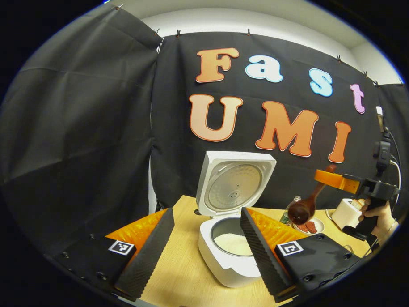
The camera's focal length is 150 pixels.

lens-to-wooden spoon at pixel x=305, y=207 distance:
272 millimeters
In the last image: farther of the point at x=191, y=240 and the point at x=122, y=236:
the point at x=191, y=240
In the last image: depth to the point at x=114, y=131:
612 millimeters
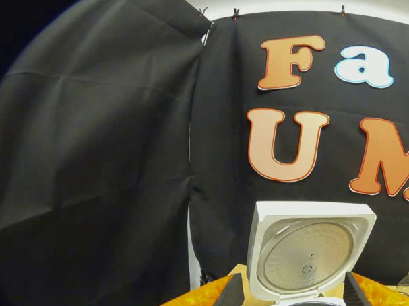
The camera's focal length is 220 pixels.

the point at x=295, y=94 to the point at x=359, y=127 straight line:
278 millimeters
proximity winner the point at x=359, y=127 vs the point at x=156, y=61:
the point at x=359, y=127
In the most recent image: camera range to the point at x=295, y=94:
730 millimeters
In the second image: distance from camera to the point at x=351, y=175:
591 millimeters
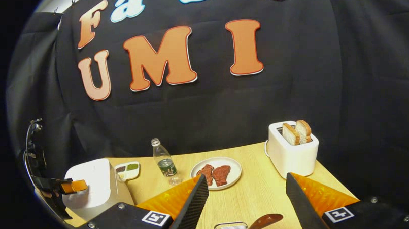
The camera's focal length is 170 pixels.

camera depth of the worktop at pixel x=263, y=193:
437 millimeters
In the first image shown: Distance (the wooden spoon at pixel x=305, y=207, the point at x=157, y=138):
884 millimeters
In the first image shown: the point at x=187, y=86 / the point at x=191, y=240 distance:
911 millimeters
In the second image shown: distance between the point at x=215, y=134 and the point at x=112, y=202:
508 millimeters
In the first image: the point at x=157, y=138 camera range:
896 millimeters
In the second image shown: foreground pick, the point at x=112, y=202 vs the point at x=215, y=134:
the point at x=112, y=202
